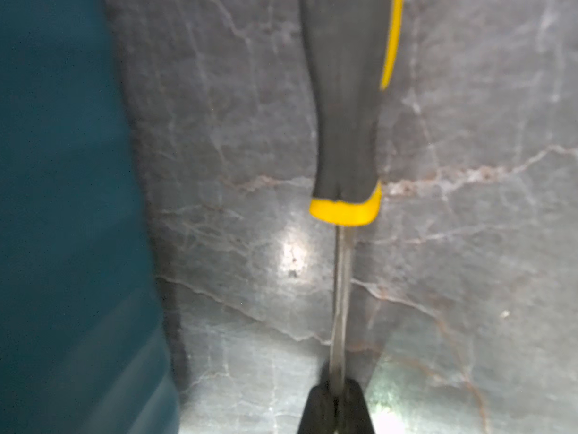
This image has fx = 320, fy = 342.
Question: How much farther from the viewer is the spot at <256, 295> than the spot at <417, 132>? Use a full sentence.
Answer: With the spot at <417, 132> set to zero depth, the spot at <256, 295> sits at 2.9 centimetres.

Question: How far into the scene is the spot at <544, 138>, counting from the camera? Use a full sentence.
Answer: The camera is separated from the spot at <544, 138> by 5.4 centimetres.

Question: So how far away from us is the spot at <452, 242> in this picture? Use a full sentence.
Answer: Seen from the camera, the spot at <452, 242> lies at a depth of 6.7 centimetres.

